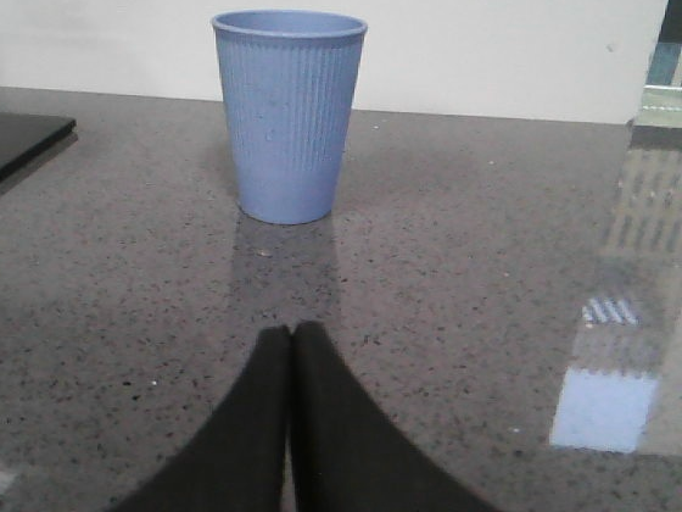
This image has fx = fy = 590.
how big is the light blue ribbed cup lengthwise
=> It comes to about 12.5 centimeters.
Verify: width of the light blue ribbed cup > 4.5 centimeters?
=> Yes
In this picture, how far from the camera is the light blue ribbed cup?
=> Roughly 28.5 centimeters from the viewpoint.
